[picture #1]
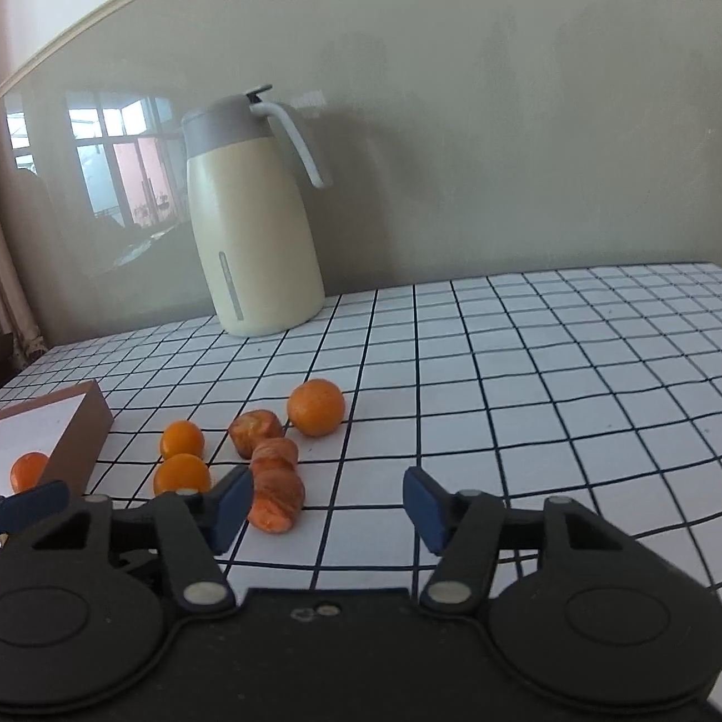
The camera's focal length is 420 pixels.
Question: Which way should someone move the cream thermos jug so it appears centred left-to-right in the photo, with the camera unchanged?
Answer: right

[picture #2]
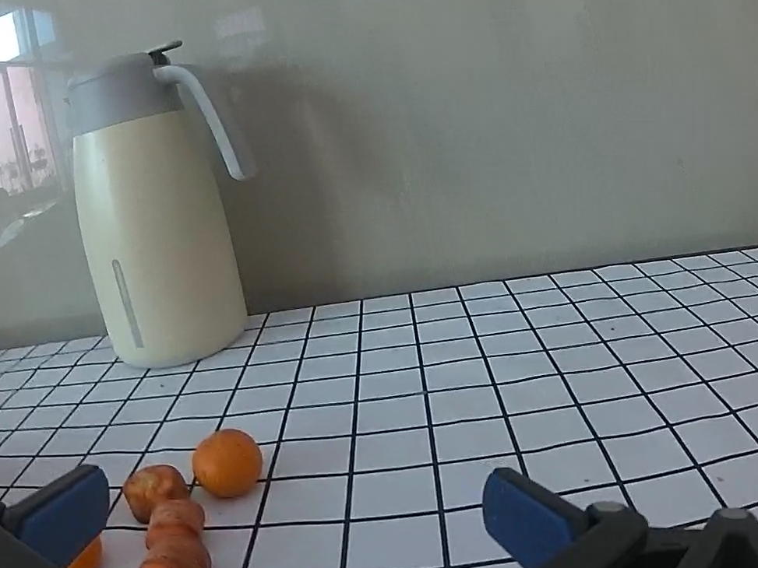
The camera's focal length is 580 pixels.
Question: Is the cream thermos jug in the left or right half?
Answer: left

